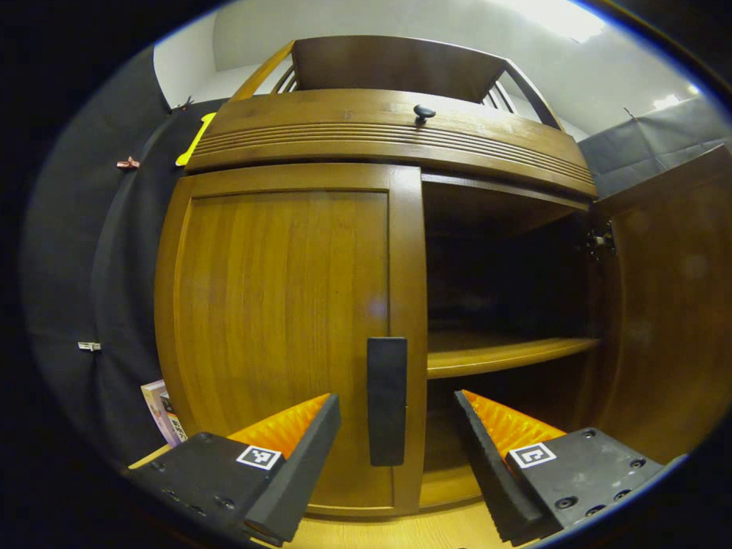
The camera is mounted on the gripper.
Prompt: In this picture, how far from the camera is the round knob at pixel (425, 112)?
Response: 23.1 cm

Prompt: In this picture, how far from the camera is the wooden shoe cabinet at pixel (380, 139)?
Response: 24.0 cm

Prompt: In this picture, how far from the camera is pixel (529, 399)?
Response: 36.7 cm

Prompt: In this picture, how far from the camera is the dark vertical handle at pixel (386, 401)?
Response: 17.3 cm

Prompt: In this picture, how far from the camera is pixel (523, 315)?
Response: 43.6 cm

